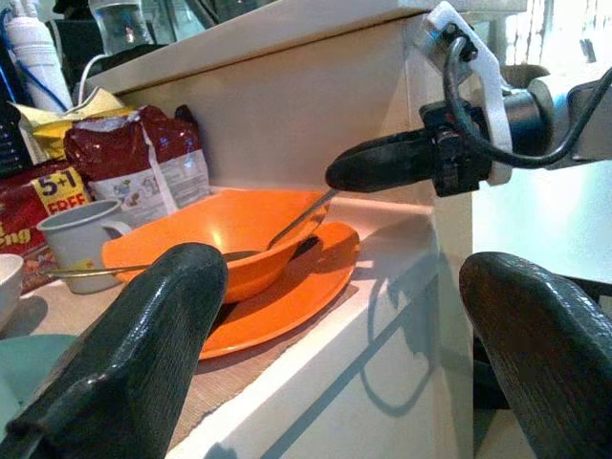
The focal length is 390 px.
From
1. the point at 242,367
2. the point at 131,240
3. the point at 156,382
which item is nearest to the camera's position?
the point at 156,382

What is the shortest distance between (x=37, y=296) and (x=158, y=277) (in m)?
0.440

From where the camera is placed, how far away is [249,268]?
10.50 inches

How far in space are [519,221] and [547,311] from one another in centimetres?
54.2

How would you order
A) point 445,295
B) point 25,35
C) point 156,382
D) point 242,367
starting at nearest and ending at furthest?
1. point 156,382
2. point 242,367
3. point 445,295
4. point 25,35

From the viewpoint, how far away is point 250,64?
1.472 feet

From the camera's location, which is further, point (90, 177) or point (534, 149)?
point (90, 177)

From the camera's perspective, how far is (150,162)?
507 millimetres

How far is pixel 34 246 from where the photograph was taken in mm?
437

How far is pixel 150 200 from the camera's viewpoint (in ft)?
1.658

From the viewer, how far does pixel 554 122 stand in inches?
9.00

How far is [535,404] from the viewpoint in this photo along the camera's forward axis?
7.2 centimetres

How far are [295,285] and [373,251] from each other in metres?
0.087

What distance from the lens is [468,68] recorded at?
0.724 feet

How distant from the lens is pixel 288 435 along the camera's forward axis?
0.834ft

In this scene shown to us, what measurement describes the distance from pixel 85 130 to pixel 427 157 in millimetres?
441

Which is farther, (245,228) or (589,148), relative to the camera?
(245,228)

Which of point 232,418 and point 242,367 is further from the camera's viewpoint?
point 242,367

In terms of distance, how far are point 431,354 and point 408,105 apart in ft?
0.866

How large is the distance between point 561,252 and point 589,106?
0.299 m

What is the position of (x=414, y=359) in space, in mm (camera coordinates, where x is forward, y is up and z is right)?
(394, -131, 106)

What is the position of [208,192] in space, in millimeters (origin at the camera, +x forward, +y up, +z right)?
(564, 54, -146)

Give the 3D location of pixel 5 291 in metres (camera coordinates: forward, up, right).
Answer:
(0.305, -0.048, -0.241)
